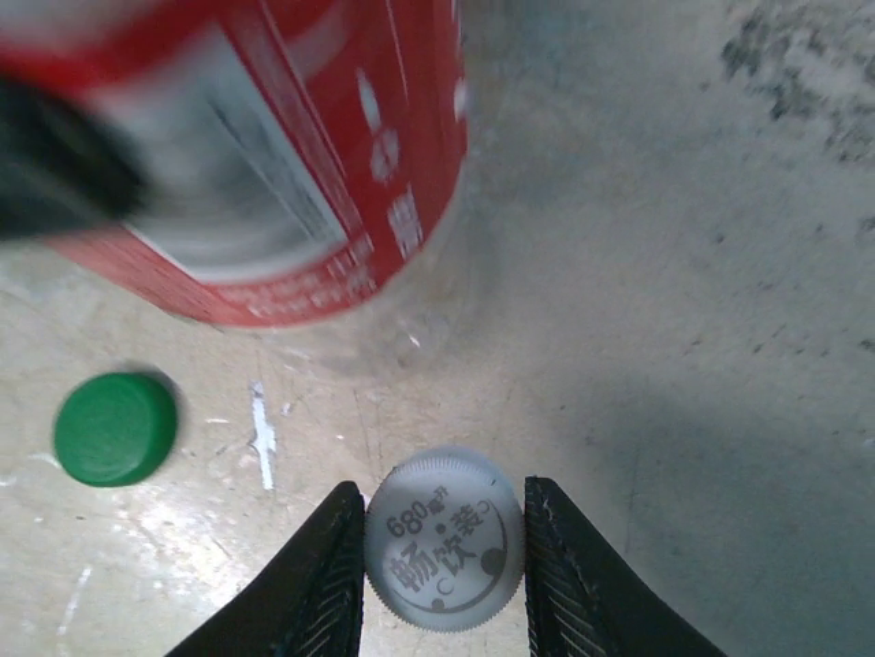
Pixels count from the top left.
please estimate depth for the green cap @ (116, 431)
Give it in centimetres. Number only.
18.5
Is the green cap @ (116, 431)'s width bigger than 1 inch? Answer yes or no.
Yes
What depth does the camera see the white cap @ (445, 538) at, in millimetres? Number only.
92
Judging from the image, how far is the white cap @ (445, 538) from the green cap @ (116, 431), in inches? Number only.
5.7
